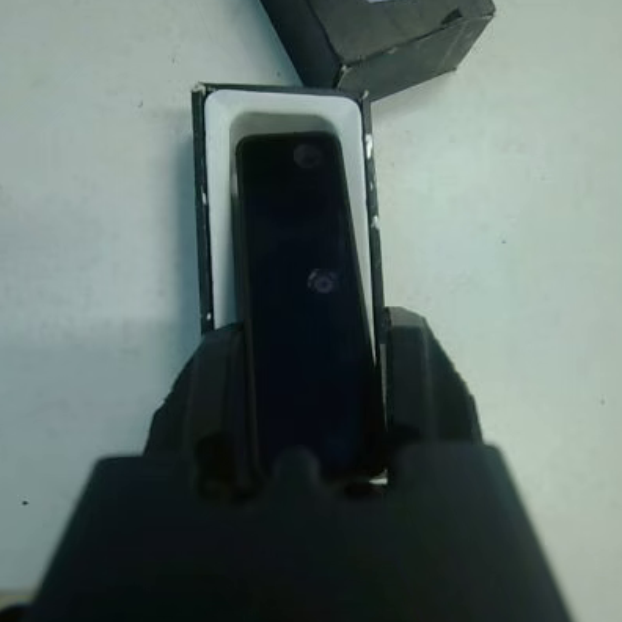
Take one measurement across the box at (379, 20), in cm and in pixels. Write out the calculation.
Actual span ≈ 6.4 cm
Edge pixels: (272, 20), (487, 20)
Span in the image = 487 − 272 = 215 px
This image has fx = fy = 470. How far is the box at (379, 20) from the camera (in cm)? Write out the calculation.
Distance = focal length × actual span / span in the image = 470 × 6.4 / 215 = 14.0 cm
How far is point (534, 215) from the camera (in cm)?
15.7
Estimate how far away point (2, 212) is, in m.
0.13
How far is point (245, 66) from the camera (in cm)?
14.7
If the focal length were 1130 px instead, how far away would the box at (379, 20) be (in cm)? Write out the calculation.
Distance = focal length × actual span / span in the image = 1130 × 6.4 / 215 = 33.6 cm
